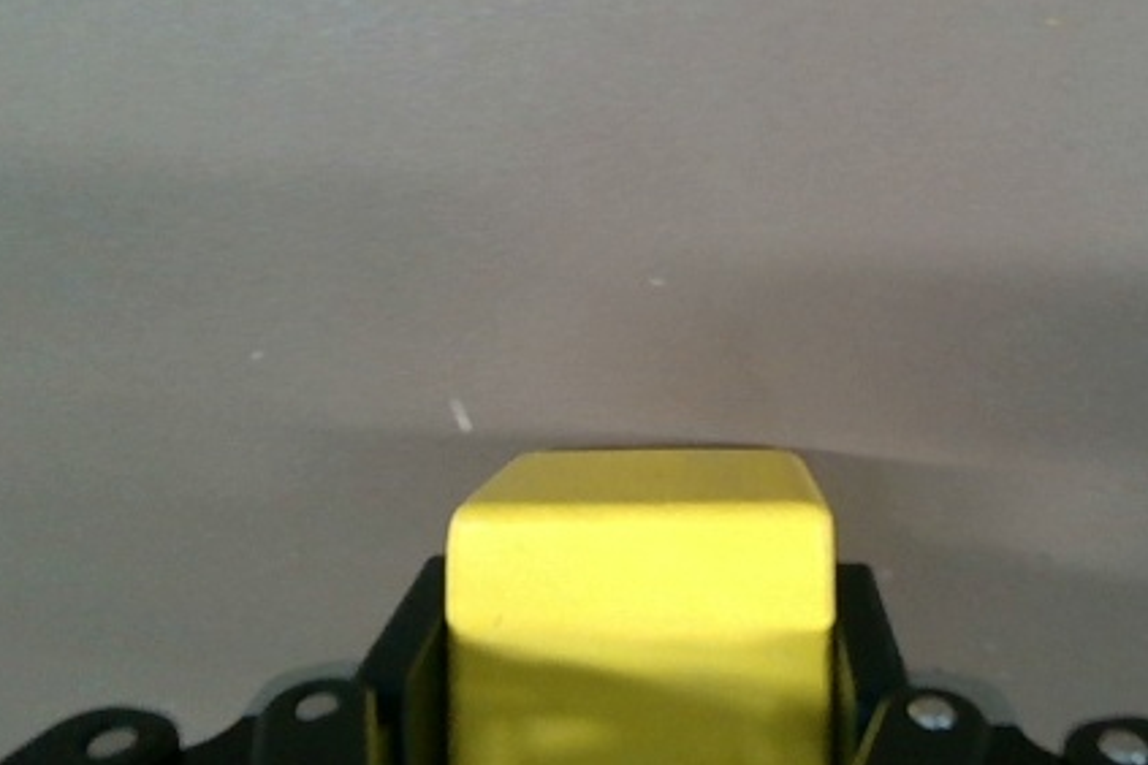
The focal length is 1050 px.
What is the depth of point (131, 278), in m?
0.187
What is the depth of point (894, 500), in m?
0.182
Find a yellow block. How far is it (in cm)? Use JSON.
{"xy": [639, 592], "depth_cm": 13.5}
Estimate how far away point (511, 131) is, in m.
0.178
